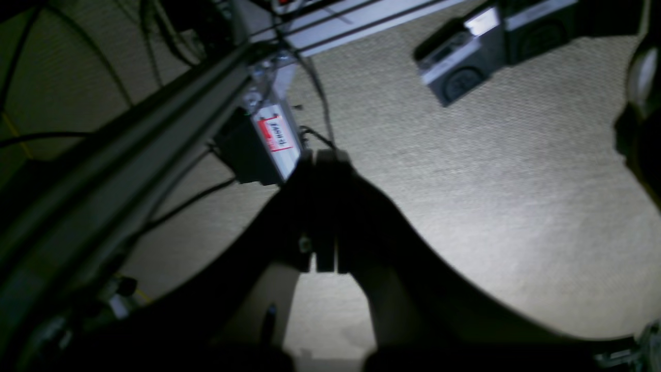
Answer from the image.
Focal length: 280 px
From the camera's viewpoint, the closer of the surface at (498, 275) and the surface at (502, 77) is the surface at (502, 77).
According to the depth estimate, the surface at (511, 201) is 72 centimeters from the camera.
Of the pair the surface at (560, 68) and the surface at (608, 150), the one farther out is the surface at (608, 150).
